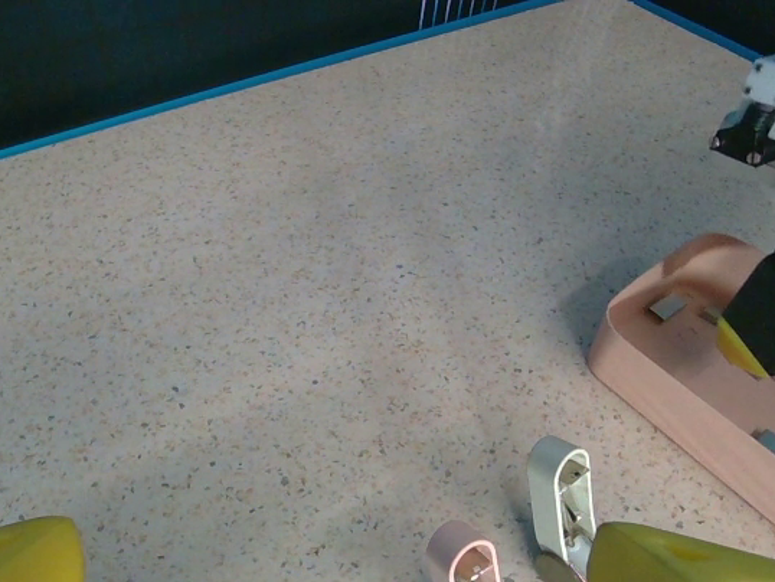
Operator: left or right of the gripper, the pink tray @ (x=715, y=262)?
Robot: right
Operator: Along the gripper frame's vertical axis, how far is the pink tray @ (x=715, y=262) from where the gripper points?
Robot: down 43 mm
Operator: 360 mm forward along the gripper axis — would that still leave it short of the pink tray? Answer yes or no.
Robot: no
